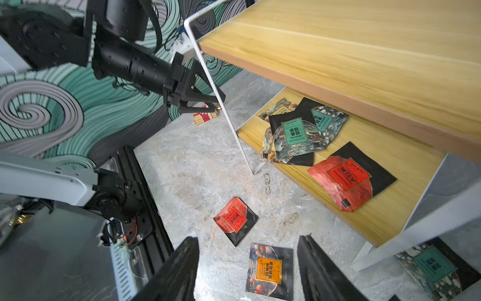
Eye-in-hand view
Which way and how far, horizontally and vertically, to line the fingers up with the teal bag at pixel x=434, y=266, in cm?

right 32.1, down 20.8

Where is the floor bags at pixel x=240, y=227 left-right relative to the gripper fingers, and how far, in cm?

left 1.1

Teleop check — nudging the hand 21 cm forward, would it still be short of the teal bag? Return a boolean.

false

How far away along the pointing direction is the floor bags from the gripper fingertips, in cm? Number only.

21.8

